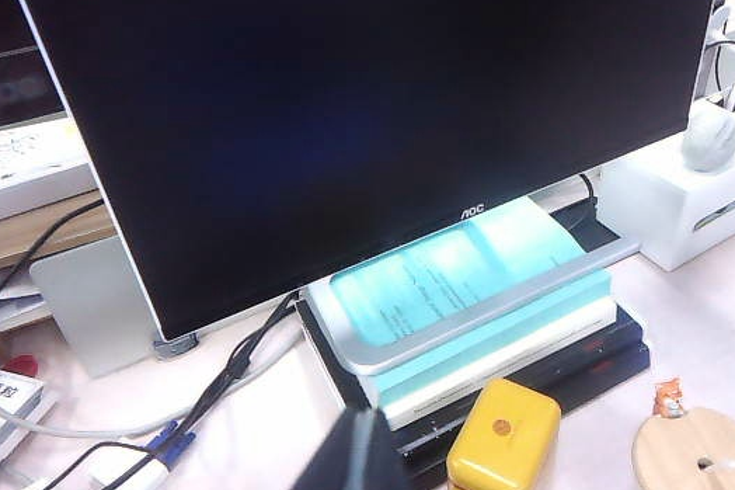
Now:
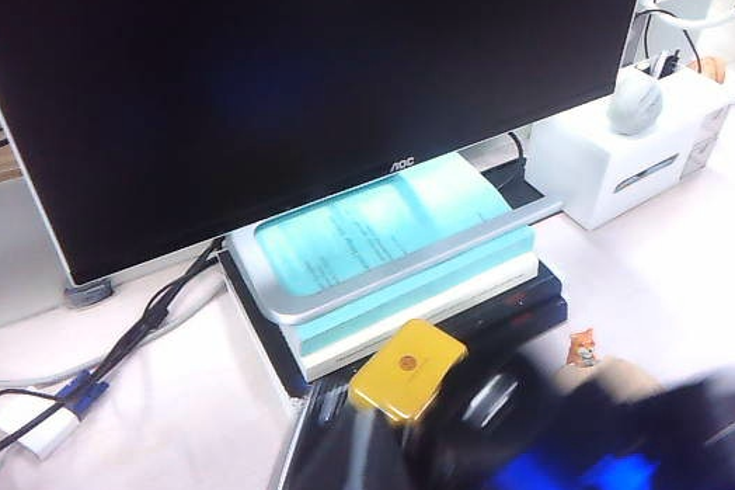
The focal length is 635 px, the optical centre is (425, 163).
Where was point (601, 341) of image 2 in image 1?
[687, 392]
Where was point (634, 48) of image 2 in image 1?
[705, 80]
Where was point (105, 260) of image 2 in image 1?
[194, 315]
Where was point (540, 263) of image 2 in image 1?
[619, 307]
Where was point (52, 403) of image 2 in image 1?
[144, 455]
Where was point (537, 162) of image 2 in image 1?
[610, 201]
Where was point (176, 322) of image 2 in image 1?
[257, 371]
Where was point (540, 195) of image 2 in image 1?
[615, 237]
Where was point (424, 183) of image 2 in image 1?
[494, 228]
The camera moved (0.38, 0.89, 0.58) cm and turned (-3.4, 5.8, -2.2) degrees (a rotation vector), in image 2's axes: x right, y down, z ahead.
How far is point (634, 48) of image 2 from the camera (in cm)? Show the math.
Match in image 1: (705, 80)
Lens distortion: small
Corrected for the turn = (705, 80) rotated by (3.4, -5.8, 2.2) degrees = (637, 55)
Shift in y = 55 - 48 = 7 px, too small to triangulate
Depth by eye ≈ 89.4 cm
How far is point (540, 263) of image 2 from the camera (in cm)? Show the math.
Match in image 1: (619, 307)
Lens distortion: small
Corrected for the turn = (619, 307) rotated by (3.4, -5.8, 2.2) degrees = (544, 271)
Shift in y = 271 - 263 = 8 px, too small to triangulate
Depth by eye ≈ 66.4 cm
